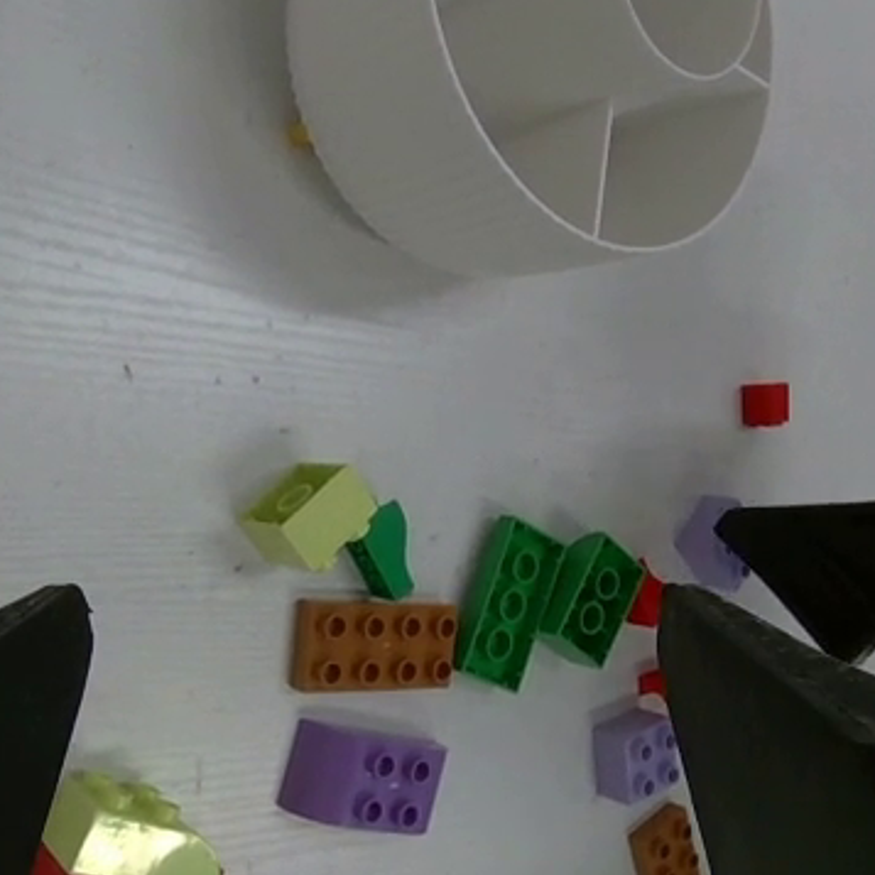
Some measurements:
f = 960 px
**Question:** Is the pale yellow-green brick at (317, 511) sitting left or right of the fingertips?
**Answer:** Left, as far as I can tell.

**Question:** What side-to-side motion aligns the claw with the purple brick at (361, 780) in centimetres?
**Answer:** Looks like 0.9 centimeters to the left.

**Question:** Advance the TCP 6 centimeters along its approach direction: would it remain short of the pale yellow-green brick at (317, 511)?
**Answer:** Yes

**Question:** Checking: how far is the purple brick at (361, 780) from my camera right now in centimetres?
**Answer:** Its depth is about 33.2 centimeters.

